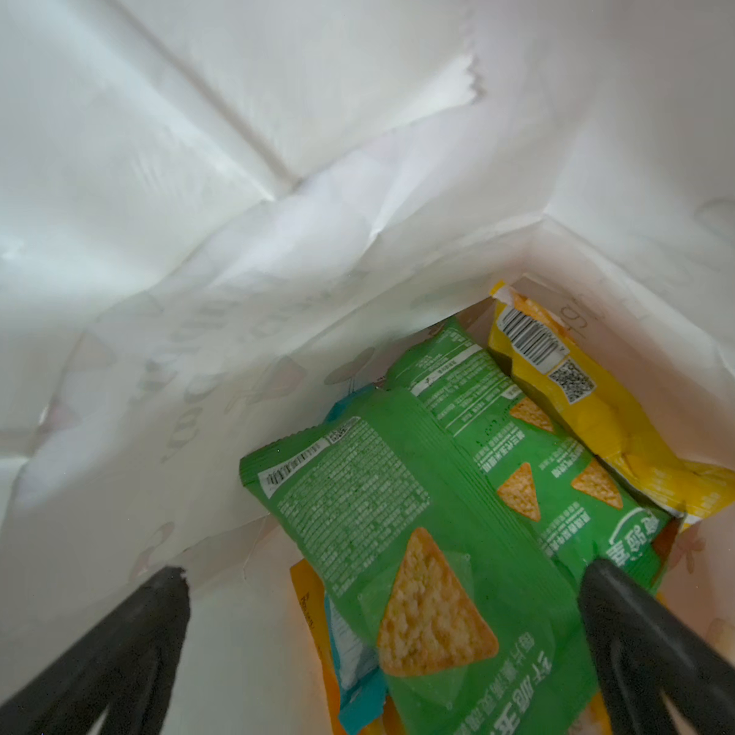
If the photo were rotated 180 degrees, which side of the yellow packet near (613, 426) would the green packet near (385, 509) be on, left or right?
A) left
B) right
B)
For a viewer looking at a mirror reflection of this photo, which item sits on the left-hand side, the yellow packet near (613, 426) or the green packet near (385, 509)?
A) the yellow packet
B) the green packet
A)
